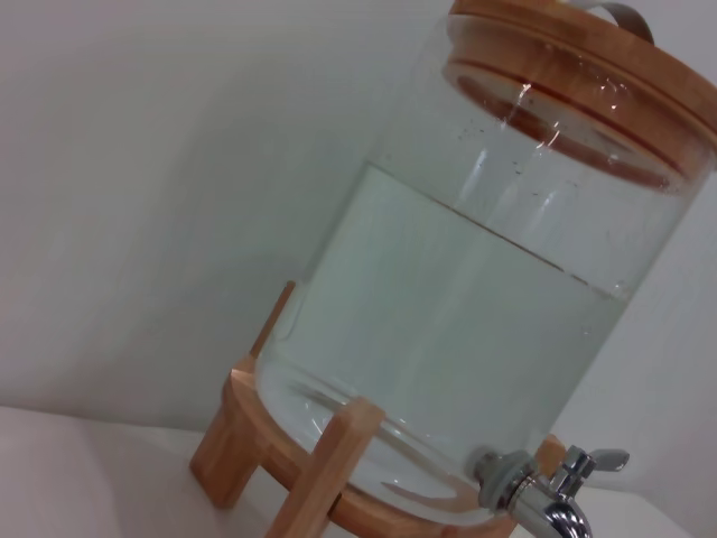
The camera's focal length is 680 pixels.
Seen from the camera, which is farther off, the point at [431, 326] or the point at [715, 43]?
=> the point at [715, 43]
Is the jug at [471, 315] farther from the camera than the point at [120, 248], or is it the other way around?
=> the point at [120, 248]
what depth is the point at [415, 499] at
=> 30.2 cm
